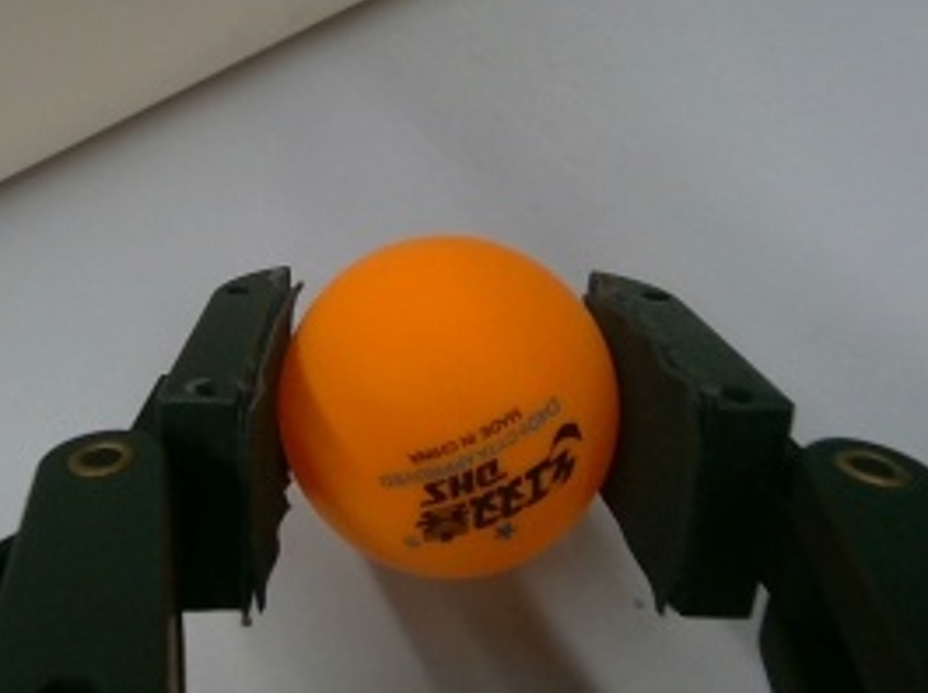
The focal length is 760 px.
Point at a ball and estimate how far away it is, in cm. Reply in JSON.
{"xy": [449, 407], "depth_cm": 6.3}
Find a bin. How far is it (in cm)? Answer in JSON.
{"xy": [57, 12], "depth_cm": 13.3}
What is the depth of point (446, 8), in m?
0.183
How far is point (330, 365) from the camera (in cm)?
6.9
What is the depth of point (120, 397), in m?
0.134
